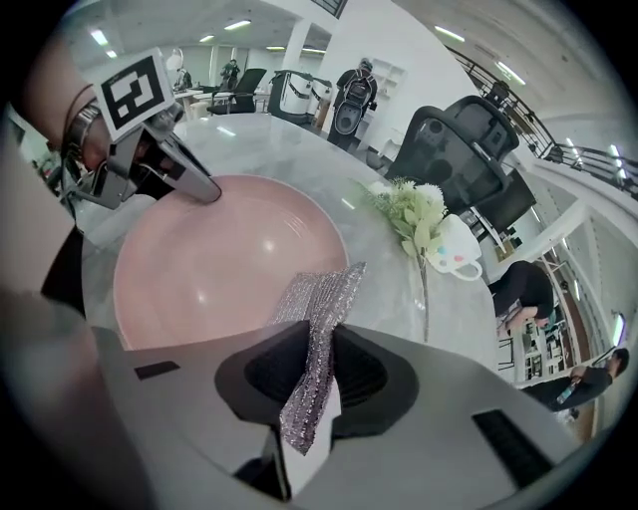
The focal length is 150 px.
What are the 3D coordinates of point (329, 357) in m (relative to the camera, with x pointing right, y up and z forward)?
(0.006, -0.073, 0.089)

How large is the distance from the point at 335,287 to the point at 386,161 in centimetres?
365.2

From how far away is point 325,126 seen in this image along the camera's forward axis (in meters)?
2.778

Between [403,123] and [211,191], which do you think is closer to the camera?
[211,191]

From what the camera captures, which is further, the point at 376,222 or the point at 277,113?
the point at 277,113

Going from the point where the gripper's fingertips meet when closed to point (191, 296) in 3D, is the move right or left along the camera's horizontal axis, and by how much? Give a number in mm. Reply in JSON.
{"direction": "left", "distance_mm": 126}

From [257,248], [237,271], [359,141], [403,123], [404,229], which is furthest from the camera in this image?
[359,141]

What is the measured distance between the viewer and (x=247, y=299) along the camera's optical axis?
5.60 inches

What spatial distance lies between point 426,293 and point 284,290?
0.225m

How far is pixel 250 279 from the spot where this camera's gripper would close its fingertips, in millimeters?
86

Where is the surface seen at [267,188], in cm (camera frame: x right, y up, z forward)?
(-7.7, 8.8, 20.4)

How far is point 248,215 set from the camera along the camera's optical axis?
193 mm

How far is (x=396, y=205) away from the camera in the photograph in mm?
269

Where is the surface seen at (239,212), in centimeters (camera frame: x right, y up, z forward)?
(-11.1, 5.0, 19.0)

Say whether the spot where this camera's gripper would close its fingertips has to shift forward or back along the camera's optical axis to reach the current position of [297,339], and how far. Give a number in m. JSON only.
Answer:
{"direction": "back", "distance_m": 0.022}

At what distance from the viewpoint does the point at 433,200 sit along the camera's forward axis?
0.252m

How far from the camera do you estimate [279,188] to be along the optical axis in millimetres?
204

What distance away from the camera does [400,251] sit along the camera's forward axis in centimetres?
26.0

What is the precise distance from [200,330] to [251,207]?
16.2cm

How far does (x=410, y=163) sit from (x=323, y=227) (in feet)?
2.053

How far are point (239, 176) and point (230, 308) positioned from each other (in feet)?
0.576

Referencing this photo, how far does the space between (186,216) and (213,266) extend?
0.085m

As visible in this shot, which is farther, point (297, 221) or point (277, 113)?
point (277, 113)

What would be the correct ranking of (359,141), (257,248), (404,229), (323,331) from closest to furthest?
(323,331) < (257,248) < (404,229) < (359,141)

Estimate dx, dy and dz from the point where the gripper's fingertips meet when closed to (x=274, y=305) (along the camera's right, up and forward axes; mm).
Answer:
(-41, -5, 41)

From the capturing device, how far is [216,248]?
0.523 feet

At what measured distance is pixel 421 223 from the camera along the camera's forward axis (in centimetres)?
23.0
